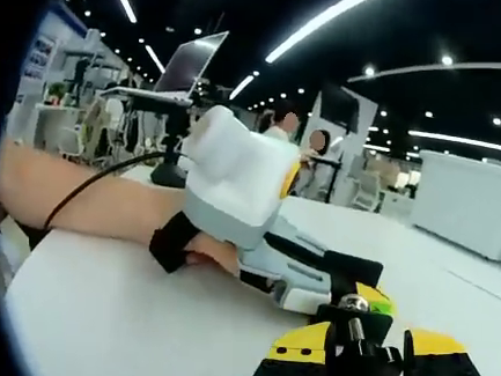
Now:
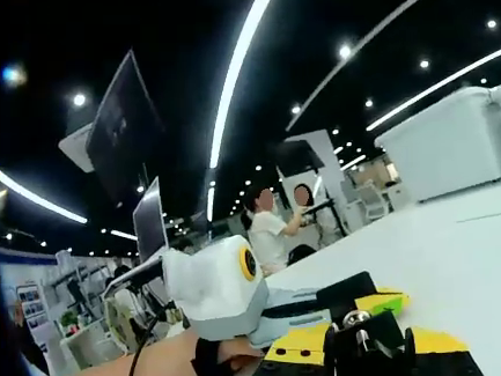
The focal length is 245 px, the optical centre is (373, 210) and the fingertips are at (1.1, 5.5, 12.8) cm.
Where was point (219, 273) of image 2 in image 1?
[261, 173]
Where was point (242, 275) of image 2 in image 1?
[279, 190]
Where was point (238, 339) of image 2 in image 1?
[225, 245]
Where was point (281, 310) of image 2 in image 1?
[282, 244]
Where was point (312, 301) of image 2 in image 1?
[316, 256]
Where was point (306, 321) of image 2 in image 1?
[305, 273]
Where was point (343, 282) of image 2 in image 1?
[358, 260]
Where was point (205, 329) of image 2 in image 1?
[198, 211]
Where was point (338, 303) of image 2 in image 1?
[340, 275]
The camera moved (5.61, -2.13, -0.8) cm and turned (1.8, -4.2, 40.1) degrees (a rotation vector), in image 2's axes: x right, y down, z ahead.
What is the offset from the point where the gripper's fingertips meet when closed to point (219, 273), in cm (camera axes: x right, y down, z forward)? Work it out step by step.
In image 1: (261, 173)
Lens distortion: too large to triangulate
Depth by eye ~ 14.3 cm
Right of the camera ~ -10.9 cm
Down from the camera ~ 4.5 cm
Offset = (right, down, depth) - fingertips = (-10.9, 4.5, 14.3) - (1.1, 5.5, 12.8) = (-12.0, -1.0, 1.5) cm
Between the fingers? no
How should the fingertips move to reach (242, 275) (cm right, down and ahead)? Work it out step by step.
In image 1: (279, 190)
Lens distortion: too large to triangulate
Depth by eye ~ 15.8 cm
Right of the camera ~ -9.7 cm
Down from the camera ~ 4.9 cm
Offset = (right, down, depth) - fingertips = (-9.7, 4.9, 15.8) - (1.1, 5.5, 12.8) = (-10.8, -0.6, 3.0) cm
Between the fingers? no
